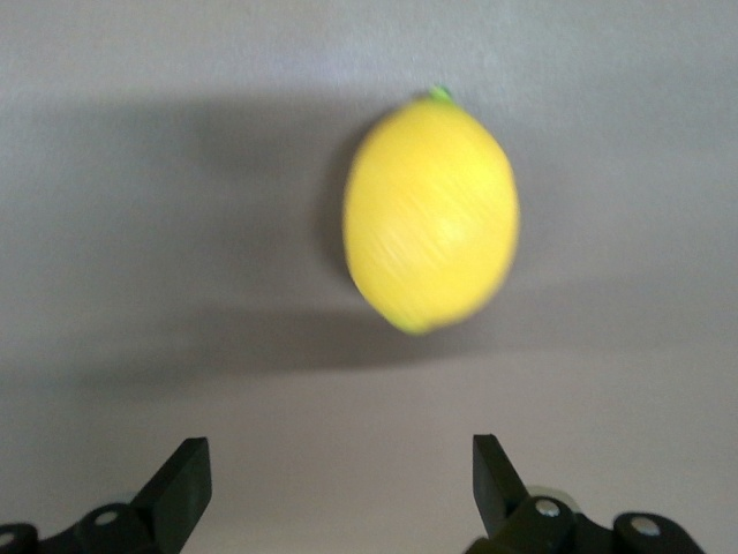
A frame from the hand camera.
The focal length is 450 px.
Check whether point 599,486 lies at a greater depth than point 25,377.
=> Yes
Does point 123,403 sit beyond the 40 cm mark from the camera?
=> No
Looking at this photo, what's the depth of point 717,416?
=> Around 24 cm
